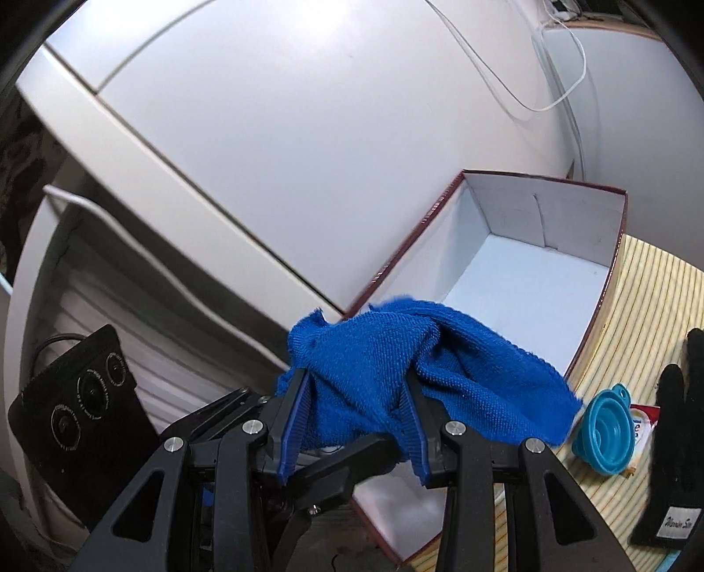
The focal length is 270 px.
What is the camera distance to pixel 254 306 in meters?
0.197

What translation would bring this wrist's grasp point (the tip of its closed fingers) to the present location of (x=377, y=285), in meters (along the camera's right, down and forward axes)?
(0.021, -0.054, 0.118)

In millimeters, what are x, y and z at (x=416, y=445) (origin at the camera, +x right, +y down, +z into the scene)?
(19, 42, 72)

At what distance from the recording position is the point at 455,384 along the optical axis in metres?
0.098

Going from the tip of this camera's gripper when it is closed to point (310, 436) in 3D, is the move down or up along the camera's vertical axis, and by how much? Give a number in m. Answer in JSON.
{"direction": "down", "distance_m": 0.021}

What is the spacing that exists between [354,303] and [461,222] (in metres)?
0.155

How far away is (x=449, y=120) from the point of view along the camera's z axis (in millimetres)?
226

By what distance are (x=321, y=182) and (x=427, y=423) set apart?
18.3 cm

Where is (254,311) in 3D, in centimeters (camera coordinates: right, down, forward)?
(-7.7, 0.5, 20.1)

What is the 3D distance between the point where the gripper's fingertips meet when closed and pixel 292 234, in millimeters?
123

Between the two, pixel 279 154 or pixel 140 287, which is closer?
pixel 279 154

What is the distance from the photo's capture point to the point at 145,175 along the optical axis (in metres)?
0.123

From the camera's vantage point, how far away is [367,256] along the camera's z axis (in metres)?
0.241

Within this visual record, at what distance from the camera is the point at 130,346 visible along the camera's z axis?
0.861 feet

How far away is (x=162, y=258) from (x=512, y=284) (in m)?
0.326

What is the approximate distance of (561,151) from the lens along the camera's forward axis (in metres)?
0.364

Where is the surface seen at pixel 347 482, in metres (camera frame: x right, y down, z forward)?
(-0.002, 0.059, 0.076)

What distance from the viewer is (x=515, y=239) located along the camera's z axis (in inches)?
11.30

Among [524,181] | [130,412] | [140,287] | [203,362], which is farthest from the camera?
[203,362]

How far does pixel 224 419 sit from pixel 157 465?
0.247 feet

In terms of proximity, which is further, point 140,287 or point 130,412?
point 140,287

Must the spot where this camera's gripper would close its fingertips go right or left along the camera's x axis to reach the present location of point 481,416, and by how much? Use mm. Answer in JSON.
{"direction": "right", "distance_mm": 49}

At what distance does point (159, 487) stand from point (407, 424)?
0.267 ft

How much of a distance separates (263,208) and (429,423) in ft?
0.567

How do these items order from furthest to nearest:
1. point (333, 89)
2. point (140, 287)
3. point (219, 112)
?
point (140, 287) → point (333, 89) → point (219, 112)

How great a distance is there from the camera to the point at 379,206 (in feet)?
0.748

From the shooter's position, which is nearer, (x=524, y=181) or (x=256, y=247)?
(x=256, y=247)
